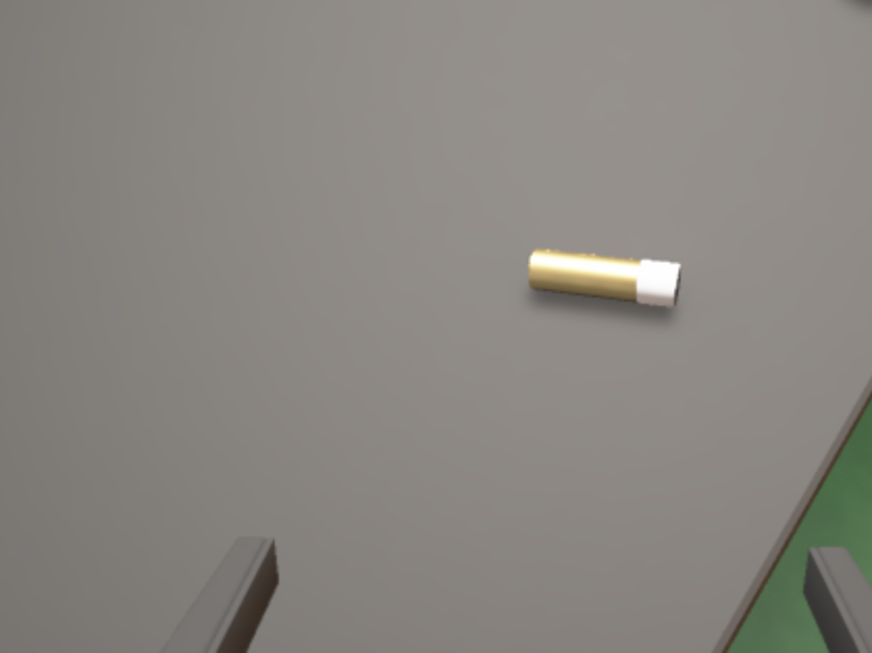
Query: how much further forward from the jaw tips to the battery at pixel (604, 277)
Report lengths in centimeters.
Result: 13 centimeters
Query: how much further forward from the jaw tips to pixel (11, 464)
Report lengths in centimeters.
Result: 12 centimeters
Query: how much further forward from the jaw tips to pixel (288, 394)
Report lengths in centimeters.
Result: 13 centimeters
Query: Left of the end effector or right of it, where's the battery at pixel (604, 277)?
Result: right
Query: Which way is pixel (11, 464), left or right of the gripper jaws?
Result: left
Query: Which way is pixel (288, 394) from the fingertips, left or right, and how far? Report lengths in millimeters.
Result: left by 88 millimeters
